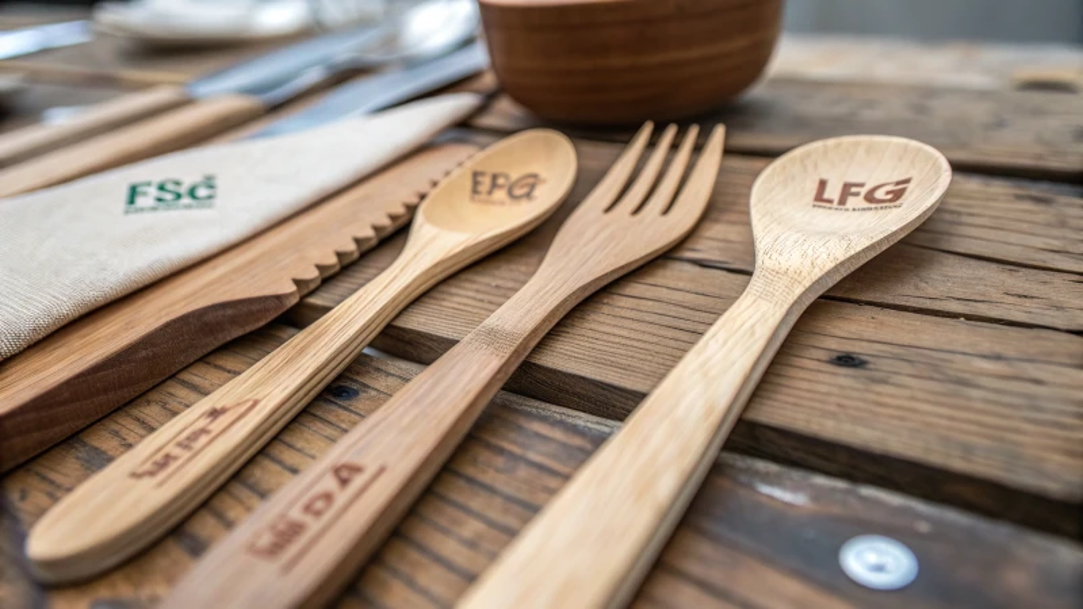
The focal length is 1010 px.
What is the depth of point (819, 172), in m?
0.250
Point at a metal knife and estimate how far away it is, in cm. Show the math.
Location: (383, 91)
Endpoints: (245, 137), (486, 53)
Span in pixels = √((486 - 245)² + (137 - 53)²) = 255 px
Physical span ≈ 9.4 cm
Depth = focal length × physical span / span in pixels = 1010 × 9.4 / 255 = 37.2 cm
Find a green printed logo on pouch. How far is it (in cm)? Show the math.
Location: (169, 195)
Endpoints: (125, 199), (217, 191)
Span in pixels = √((217 - 125)² + (199 - 191)²) = 92 px
Physical span ≈ 2.5 cm
Depth = focal length × physical span / span in pixels = 1010 × 2.5 / 92 = 27.4 cm
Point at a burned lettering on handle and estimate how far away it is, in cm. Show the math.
Location: (312, 513)
Endpoints: (259, 558), (383, 466)
Span in pixels = √((383 - 259)² + (558 - 466)²) = 154 px
Physical span ≈ 2.6 cm
Depth = focal length × physical span / span in pixels = 1010 × 2.6 / 154 = 17.1 cm
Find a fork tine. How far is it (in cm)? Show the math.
Location: (700, 179)
Endpoints: (681, 219), (724, 126)
Span in pixels = √((724 - 681)² + (219 - 126)²) = 102 px
Physical span ≈ 2.7 cm
Depth = focal length × physical span / span in pixels = 1010 × 2.7 / 102 = 26.7 cm
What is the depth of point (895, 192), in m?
0.237
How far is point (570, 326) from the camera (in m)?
0.223
